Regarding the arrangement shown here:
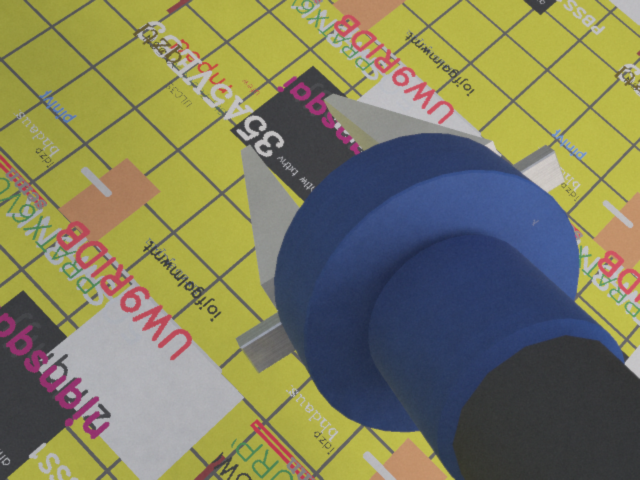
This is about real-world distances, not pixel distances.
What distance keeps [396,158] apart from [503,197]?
0.030 metres

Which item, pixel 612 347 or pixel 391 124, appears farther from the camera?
pixel 391 124

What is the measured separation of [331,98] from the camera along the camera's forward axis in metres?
0.370

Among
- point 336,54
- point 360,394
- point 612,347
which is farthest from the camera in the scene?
point 336,54

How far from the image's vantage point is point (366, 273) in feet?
0.788

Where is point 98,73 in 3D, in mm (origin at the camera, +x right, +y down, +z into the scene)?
(-127, -95, 526)

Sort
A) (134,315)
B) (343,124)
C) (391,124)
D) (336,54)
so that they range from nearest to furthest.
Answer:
(391,124) < (343,124) < (134,315) < (336,54)

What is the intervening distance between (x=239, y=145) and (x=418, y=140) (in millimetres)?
279

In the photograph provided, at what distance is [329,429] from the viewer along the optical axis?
465mm

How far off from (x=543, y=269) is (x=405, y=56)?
330mm

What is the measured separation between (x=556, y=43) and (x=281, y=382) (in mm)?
290

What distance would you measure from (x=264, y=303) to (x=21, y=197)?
141mm

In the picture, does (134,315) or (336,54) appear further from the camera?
(336,54)

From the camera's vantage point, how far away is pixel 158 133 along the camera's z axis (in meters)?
0.517

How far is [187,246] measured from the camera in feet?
1.614

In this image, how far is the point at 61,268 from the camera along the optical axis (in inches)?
18.72

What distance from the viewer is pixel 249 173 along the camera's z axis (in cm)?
34.7

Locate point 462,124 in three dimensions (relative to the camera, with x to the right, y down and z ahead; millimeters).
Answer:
(86, -70, 554)

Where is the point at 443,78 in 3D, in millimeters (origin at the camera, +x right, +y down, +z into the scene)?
(76, -99, 565)

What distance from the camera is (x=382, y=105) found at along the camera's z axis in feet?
1.803

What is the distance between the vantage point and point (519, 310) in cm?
21.0

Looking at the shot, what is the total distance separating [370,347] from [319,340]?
14 millimetres
